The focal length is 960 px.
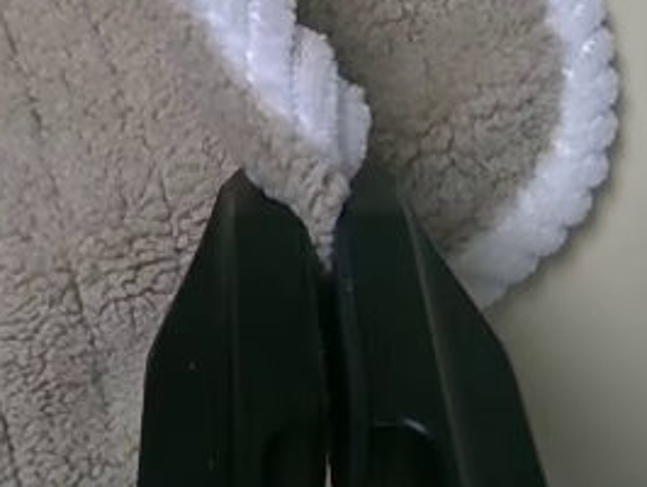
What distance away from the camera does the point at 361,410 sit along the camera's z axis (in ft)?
0.29

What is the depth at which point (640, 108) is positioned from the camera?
0.18 metres

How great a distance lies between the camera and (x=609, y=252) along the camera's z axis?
0.18 metres

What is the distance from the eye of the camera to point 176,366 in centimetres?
9.2

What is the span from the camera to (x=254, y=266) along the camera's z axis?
10.2 centimetres

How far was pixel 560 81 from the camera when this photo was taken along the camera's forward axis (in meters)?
0.16

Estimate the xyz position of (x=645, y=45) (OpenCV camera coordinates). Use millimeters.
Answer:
(59, -37, 180)

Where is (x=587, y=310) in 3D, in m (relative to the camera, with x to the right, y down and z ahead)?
(0.048, 0.012, 0.184)

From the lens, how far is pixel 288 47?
0.399 feet

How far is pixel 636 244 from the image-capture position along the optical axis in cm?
18.3

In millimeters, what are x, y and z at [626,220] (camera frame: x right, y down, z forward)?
(55, -5, 183)

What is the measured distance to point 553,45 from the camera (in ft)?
0.52
